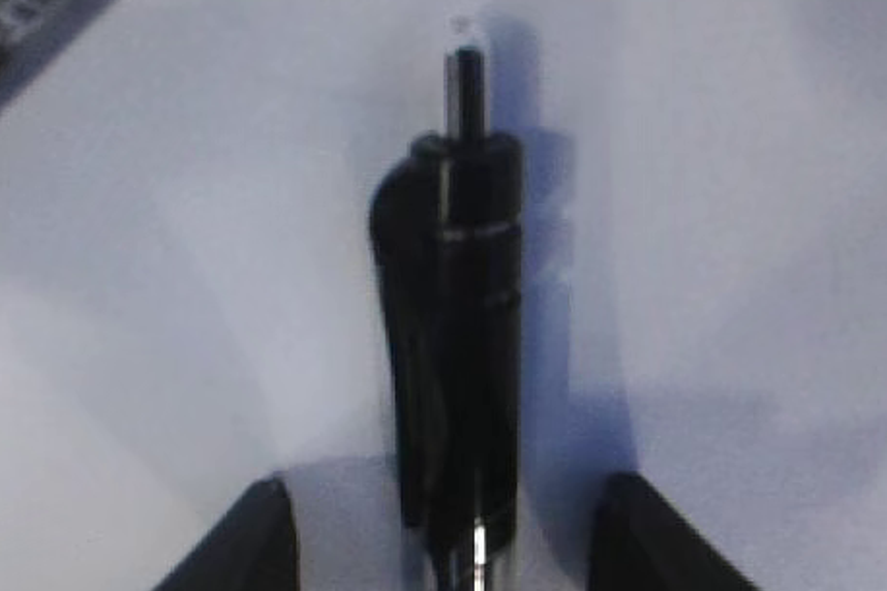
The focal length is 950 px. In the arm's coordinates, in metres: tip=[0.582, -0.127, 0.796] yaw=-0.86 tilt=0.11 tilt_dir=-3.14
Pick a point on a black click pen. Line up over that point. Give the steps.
Black click pen: pixel (454, 460)
Spot straight below the gripper: (438, 506)
Error right in the image: about 0.002 m
Error up in the image: about 0.015 m
Image right, in the arm's axes = (cos(yaw), sin(yaw)) = (cos(-0.86), sin(-0.86)) = (0.652, -0.758)
Image up, in the arm's axes = (-sin(yaw), cos(yaw)) = (0.758, 0.652)
Move = error right * image right + error up * image up = 0.002 * (0.652, -0.758) + 0.015 * (0.758, 0.652) = (0.013, 0.008) m
Target = tip + move = (0.582, -0.127) + (0.013, 0.008) = (0.595, -0.119) m
Distance to move = sqrt(0.013^2 + 0.008^2) = 0.015 m
Lined up already (within 0.02 m)? 0.015 < 0.02, so yes
